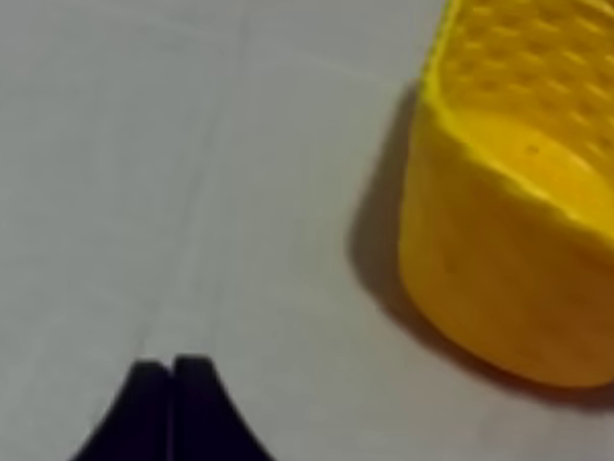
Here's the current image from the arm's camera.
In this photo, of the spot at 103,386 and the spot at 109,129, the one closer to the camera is the spot at 103,386.
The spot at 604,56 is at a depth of 43.4 centimeters.
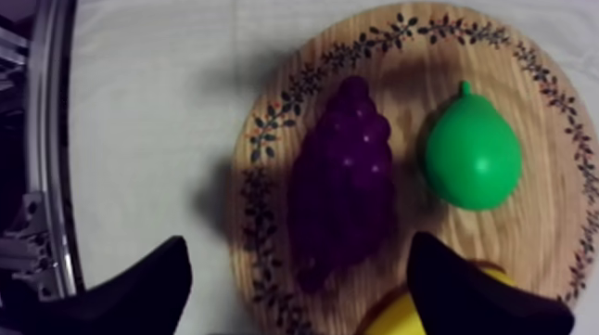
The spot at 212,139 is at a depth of 24.0 centimeters.
